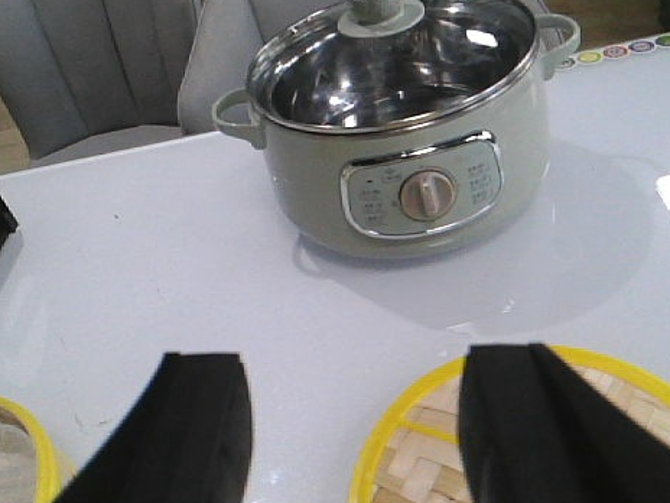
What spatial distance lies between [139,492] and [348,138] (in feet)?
1.431

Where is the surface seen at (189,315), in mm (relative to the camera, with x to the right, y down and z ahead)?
(-122, 54, 604)

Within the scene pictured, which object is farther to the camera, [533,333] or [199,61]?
[199,61]

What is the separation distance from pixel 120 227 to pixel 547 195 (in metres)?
0.417

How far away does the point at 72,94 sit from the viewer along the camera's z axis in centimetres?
152.3

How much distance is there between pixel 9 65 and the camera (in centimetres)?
142.4

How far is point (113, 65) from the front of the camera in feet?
4.879

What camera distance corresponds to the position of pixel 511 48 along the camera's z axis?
0.540 m

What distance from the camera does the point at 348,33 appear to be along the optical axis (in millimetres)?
548

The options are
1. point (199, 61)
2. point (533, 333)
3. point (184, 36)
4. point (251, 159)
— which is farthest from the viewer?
point (184, 36)

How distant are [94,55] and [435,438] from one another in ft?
4.233

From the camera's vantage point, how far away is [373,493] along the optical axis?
427mm

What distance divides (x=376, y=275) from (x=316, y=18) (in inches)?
9.31

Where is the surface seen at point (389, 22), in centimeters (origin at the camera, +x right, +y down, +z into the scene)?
(4.2, -17.9, 54.6)

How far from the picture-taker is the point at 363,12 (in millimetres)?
544

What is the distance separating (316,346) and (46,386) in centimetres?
22.0

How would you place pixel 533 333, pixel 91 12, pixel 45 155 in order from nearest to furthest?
pixel 533 333
pixel 91 12
pixel 45 155

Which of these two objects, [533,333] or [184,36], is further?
[184,36]

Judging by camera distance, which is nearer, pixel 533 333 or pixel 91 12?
pixel 533 333

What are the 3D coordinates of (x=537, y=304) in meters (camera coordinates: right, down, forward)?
(0.151, 0.039, 0.532)

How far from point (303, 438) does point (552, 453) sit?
0.419 m

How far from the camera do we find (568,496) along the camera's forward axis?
3.13 inches

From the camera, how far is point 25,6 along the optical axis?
55.30 inches
